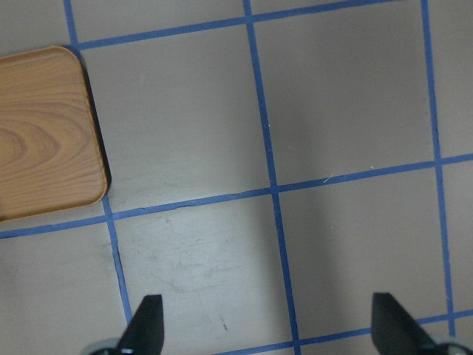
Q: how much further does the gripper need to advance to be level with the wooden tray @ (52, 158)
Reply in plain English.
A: 0.325 meters along the approach axis.
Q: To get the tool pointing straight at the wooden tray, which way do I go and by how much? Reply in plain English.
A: 0.273 meters left and 0.052 meters up, then it's aligned.
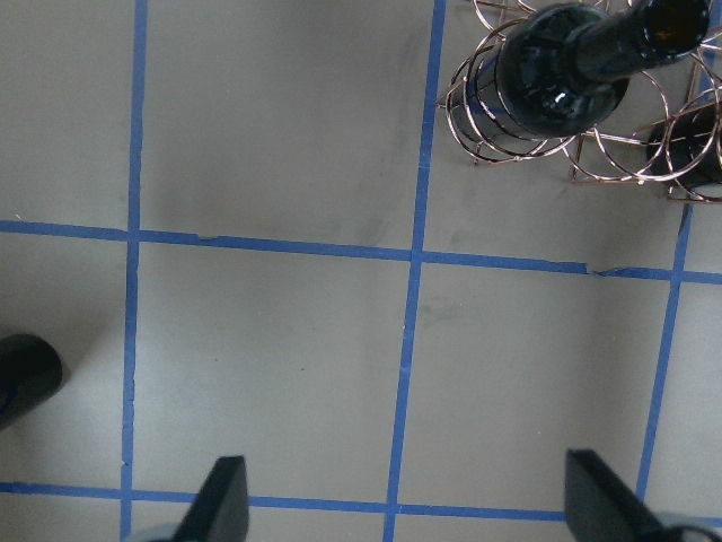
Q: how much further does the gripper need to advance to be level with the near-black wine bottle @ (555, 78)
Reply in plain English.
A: 0.113 meters along the approach axis.
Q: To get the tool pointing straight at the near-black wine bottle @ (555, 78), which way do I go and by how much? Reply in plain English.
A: 0.083 meters right and 0.145 meters up, then it's aligned.
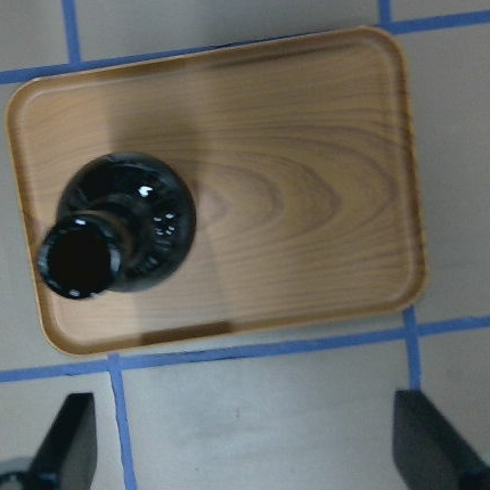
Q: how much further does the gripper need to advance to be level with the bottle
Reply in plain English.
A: 0.093 meters along the approach axis.
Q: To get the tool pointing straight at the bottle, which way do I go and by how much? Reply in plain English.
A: 0.049 meters left and 0.041 meters up, then it's aligned.
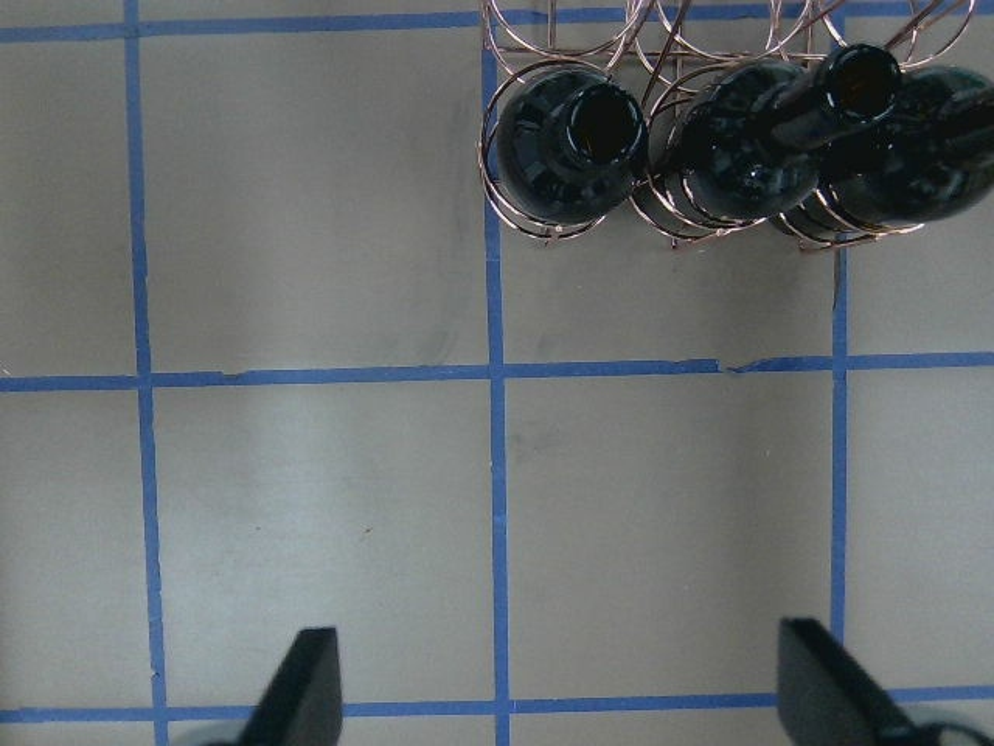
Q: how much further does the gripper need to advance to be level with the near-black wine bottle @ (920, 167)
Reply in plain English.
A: 0.174 meters along the approach axis.
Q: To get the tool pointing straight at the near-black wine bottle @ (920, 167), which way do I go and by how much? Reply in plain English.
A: 0.176 meters right and 0.136 meters up, then it's aligned.
